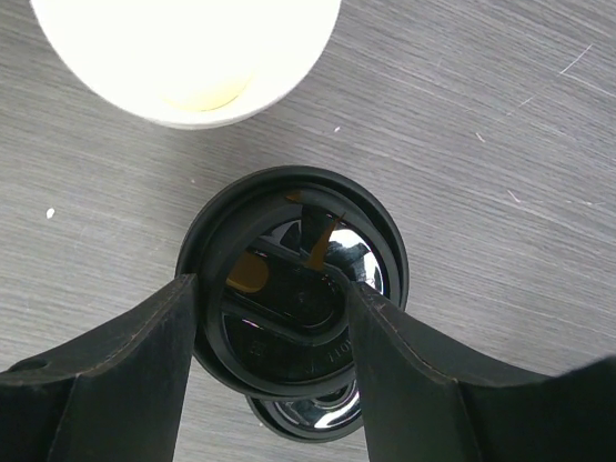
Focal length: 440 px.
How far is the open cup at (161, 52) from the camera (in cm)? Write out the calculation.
True span ≈ 7.6 cm
Edge pixels: (57, 52), (321, 52)
Span in the image = 321 − 57 = 264 px
Depth = focal length × true span ÷ span in the image = 440 × 7.6 ÷ 264 = 12.7 cm
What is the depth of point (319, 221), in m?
0.145
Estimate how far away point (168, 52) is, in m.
0.125
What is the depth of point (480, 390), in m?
0.054
